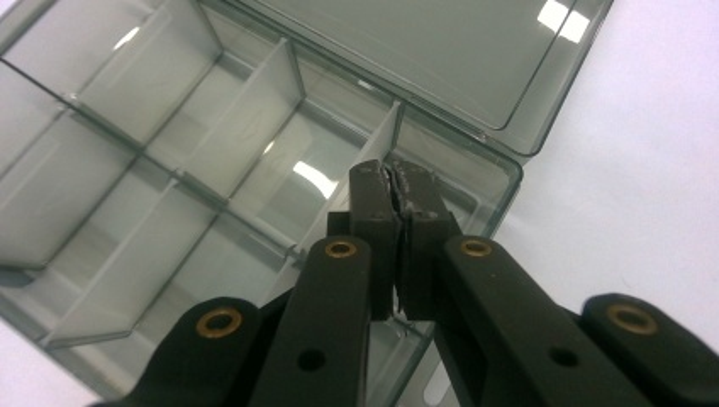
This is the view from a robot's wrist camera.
**Looking at this photo, is the surface at [180, 270] or the surface at [173, 197] farther from where the picture was taken?**
Comparing the surface at [180, 270] with the surface at [173, 197], the object at greater depth is the surface at [180, 270].

**Can you tell how far the surface at [131, 338] is from the camera?**
The depth of the surface at [131, 338] is 15 cm.

**8.5 cm: is the surface at [387, 36] farther than that from the camera?**
Yes

**Find the depth of the surface at [648, 185].**
The camera's distance to the surface at [648, 185] comes out to 16 cm.

**distance camera the surface at [58, 382]**
The surface at [58, 382] sits 15 cm from the camera.

